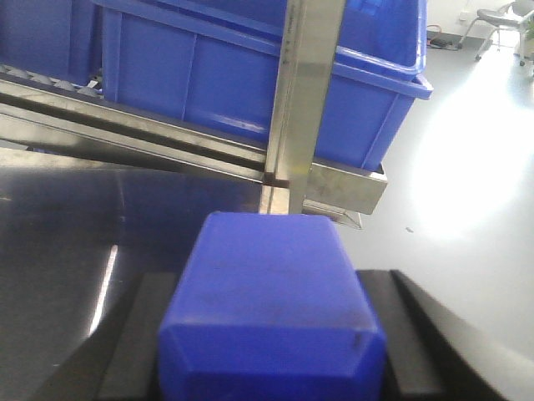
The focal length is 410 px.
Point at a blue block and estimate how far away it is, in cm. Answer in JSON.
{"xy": [269, 321], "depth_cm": 7.9}
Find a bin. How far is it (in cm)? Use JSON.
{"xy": [48, 38], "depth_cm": 61.1}
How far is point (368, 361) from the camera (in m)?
0.077
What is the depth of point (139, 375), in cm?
7.3
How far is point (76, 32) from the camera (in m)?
0.609
